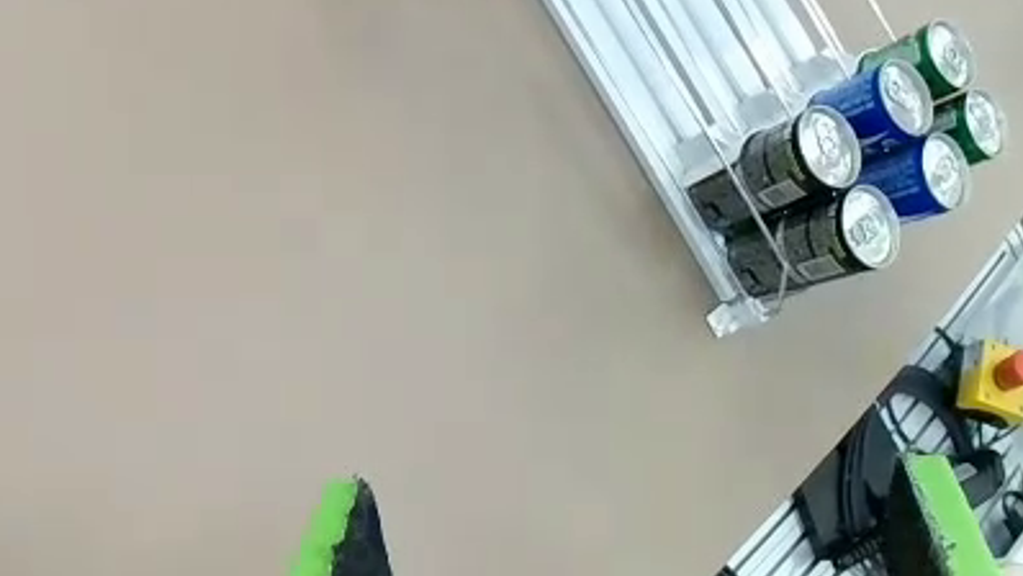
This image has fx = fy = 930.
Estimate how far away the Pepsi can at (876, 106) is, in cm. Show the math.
Actual span ≈ 5.3 cm
Edges: (859, 72), (896, 145)
Apparent span = √((896 - 859)² + (145 - 72)²) = 82 px
Distance from the camera = focal length × actual span / apparent span = 930 × 5.3 / 82 = 60.1 cm
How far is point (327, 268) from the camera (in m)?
0.50
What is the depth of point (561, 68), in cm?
61.1
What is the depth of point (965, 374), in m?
0.93
